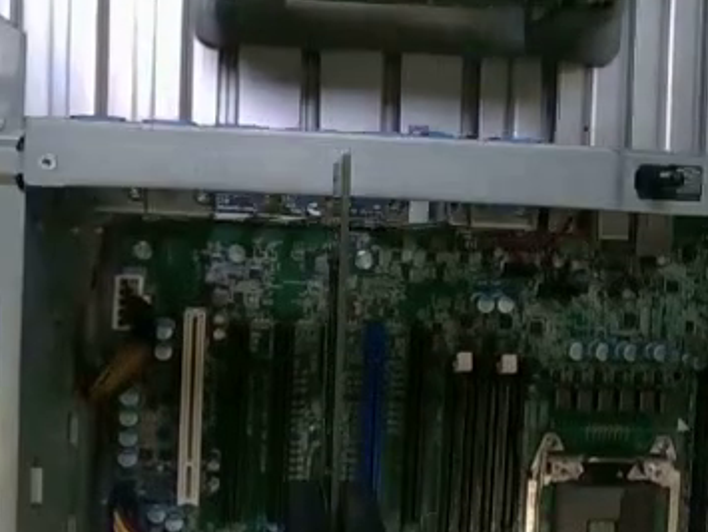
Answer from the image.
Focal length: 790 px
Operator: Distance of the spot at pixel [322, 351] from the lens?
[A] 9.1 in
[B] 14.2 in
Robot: B
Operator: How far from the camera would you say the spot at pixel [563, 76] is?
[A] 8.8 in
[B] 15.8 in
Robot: B
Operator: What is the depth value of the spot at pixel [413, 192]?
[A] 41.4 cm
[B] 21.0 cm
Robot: B
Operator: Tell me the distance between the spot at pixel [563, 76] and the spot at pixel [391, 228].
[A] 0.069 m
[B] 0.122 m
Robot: B
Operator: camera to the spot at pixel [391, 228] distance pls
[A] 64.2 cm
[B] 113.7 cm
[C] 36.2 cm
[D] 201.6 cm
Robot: C
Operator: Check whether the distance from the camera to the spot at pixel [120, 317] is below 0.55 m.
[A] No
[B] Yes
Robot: B
